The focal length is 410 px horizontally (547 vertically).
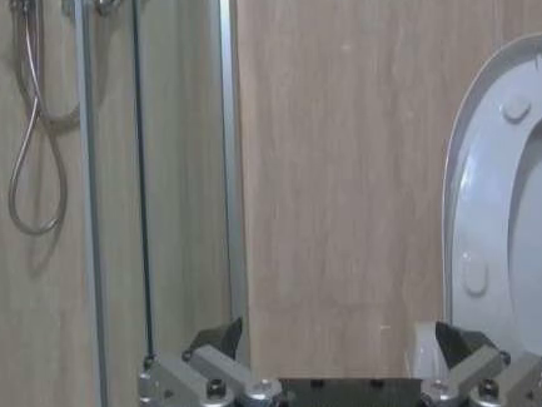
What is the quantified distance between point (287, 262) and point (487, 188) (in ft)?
1.704

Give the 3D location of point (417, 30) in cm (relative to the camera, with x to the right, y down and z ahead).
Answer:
(32.9, -29.2, 88.0)

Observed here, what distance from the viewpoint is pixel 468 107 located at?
0.602 meters

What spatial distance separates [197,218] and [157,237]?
0.553 ft

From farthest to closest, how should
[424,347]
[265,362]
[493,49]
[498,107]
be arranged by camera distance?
[265,362], [493,49], [424,347], [498,107]

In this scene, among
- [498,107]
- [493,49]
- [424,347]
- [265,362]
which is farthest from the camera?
[265,362]

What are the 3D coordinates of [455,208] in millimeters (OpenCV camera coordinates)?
(266, 6, 558)

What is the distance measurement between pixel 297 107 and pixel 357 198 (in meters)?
0.212

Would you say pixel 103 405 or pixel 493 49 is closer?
pixel 103 405

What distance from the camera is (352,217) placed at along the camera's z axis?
0.933 m

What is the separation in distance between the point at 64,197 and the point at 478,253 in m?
0.964

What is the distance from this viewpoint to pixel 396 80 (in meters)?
0.895

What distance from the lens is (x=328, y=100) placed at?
0.931m

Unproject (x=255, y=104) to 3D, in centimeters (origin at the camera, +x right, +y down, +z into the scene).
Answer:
(-3.3, -17.4, 97.0)

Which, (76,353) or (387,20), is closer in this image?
(387,20)

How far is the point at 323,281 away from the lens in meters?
0.953

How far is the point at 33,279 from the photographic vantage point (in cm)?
109.8

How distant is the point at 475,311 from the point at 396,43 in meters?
0.526

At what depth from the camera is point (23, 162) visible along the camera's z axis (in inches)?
43.23

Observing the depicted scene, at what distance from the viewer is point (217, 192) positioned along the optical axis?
3.045ft

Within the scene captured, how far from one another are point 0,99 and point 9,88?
0.032 metres

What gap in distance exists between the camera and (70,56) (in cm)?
106.0

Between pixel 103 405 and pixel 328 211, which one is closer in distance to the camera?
pixel 103 405
